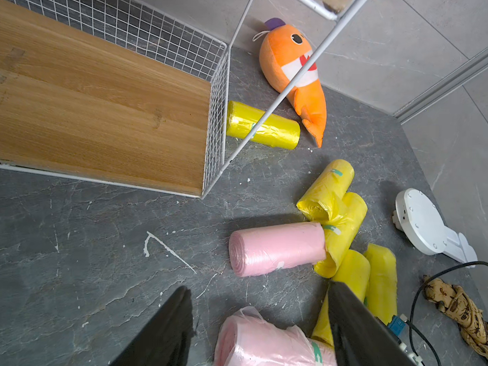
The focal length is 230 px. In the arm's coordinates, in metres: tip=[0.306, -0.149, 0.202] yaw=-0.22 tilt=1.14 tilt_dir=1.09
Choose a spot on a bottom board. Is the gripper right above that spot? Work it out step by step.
Bottom board: pixel (74, 107)
Going straight down, the gripper lands at: (167, 323)
Gap right in the image: about -0.148 m
Gap up in the image: about 0.190 m
Image right, in the arm's axes = (cos(yaw), sin(yaw)) = (cos(-0.22), sin(-0.22)) = (0.976, -0.218)
Image up, in the arm's axes = (-sin(yaw), cos(yaw)) = (0.218, 0.976)
Move = gap right * image right + gap up * image up = -0.148 * (0.976, -0.218) + 0.190 * (0.218, 0.976) = (-0.103, 0.218) m
New position = tip + move = (0.306, -0.149) + (-0.103, 0.218) = (0.203, 0.069) m
Length of the move = sqrt((-0.103)^2 + 0.218^2) = 0.241 m
Lined up (within 0.02 m)? 0.241 >= 0.02, so no
